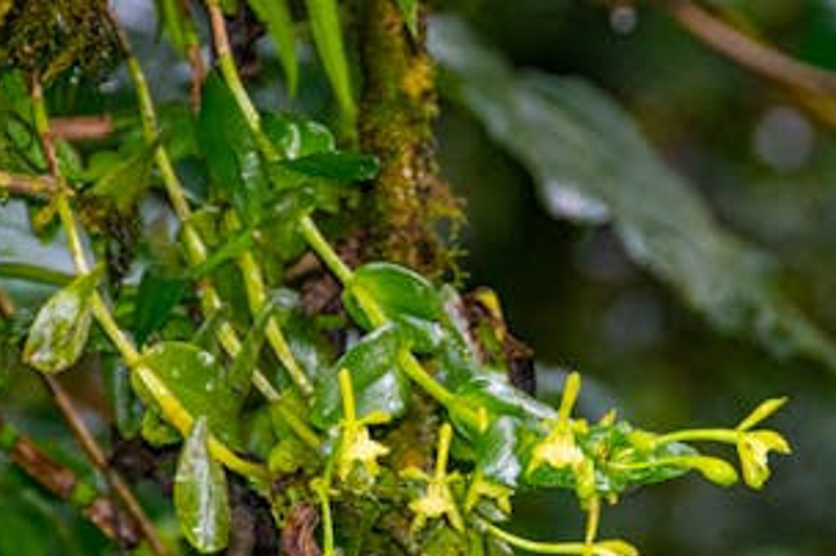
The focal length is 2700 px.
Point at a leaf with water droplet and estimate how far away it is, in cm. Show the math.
Pixel: (202, 494)
Opposite edges: (193, 422), (207, 551)
Size in pixels = sqrt((207 - 193)^2 + (551 - 422)^2) = 130 px
Real size ≈ 3.0 cm
Distance from the camera = focal length * real size / size in pixels = 2700 * 3.0 / 130 = 62.3 cm
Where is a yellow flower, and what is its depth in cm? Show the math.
Pixel: (356, 439)
Opposite edges: (345, 370), (358, 488)
Size in pixels = sqrt((358 - 345)^2 + (488 - 370)^2) = 119 px
Real size ≈ 2.6 cm
Distance from the camera = focal length * real size / size in pixels = 2700 * 2.6 / 119 = 59.0 cm
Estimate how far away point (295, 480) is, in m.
0.619
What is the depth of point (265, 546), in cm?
68.3
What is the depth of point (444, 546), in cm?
62.9
